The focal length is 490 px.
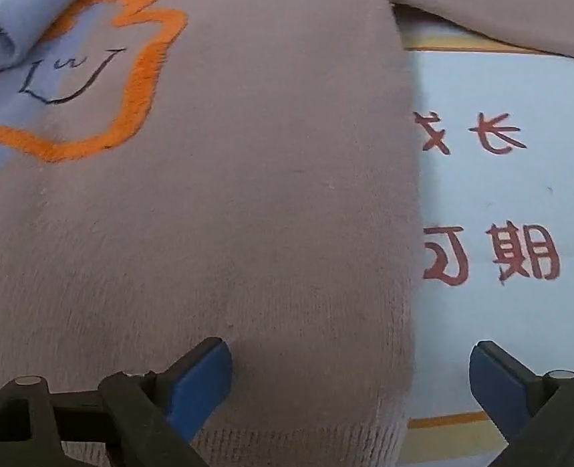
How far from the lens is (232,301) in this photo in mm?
165

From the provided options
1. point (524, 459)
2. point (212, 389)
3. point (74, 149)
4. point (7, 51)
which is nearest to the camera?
point (524, 459)

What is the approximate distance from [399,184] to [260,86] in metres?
0.083

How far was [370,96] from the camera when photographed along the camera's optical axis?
212 millimetres

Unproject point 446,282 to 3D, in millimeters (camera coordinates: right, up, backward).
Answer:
(57, -18, -173)

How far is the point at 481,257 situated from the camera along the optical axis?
0.177m

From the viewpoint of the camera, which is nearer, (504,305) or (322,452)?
(322,452)

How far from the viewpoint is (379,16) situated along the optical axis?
0.784ft

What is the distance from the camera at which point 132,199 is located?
195mm

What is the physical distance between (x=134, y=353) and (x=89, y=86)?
0.159 meters

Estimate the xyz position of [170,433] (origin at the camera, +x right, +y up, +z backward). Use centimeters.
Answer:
(-1.9, -3.1, -7.3)

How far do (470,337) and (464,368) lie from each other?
1.2cm

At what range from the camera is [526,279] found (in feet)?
0.555

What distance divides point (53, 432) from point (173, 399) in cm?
3.2

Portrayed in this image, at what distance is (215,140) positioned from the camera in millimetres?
208

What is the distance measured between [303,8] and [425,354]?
0.641 feet

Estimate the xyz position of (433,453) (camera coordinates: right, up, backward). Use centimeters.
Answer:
(4.4, -6.9, -14.1)

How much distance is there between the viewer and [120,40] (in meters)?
0.266

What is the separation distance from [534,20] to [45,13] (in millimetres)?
299

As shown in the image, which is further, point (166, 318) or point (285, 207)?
point (285, 207)

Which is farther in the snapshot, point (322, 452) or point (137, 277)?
point (137, 277)

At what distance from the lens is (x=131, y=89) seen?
23.7 centimetres

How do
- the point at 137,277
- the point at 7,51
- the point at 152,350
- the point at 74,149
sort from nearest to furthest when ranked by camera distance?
the point at 152,350
the point at 137,277
the point at 74,149
the point at 7,51
